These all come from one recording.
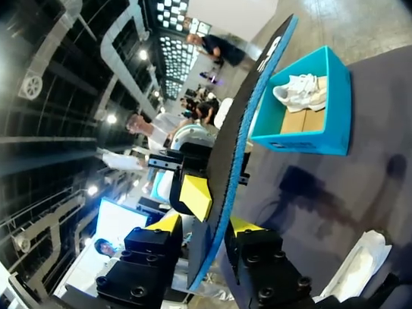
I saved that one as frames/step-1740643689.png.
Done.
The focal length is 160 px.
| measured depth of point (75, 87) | 3.2 m |
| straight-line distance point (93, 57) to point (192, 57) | 4.5 m |
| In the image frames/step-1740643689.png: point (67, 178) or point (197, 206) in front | point (197, 206) |
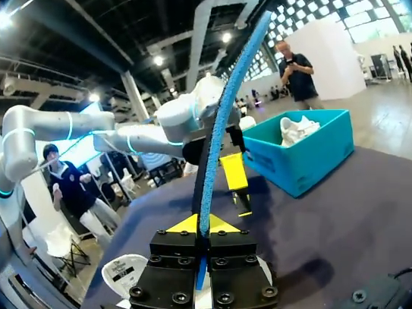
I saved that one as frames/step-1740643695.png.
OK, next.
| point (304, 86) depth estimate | 1.6 m |
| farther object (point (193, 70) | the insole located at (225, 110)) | point (193, 70) |
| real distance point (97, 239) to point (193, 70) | 7.4 m |
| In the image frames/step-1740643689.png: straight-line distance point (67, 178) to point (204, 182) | 6.1 m |
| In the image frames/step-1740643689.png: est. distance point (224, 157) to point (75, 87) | 5.3 m |
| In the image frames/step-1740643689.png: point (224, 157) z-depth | 0.1 m |
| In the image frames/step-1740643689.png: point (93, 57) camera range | 3.4 m |
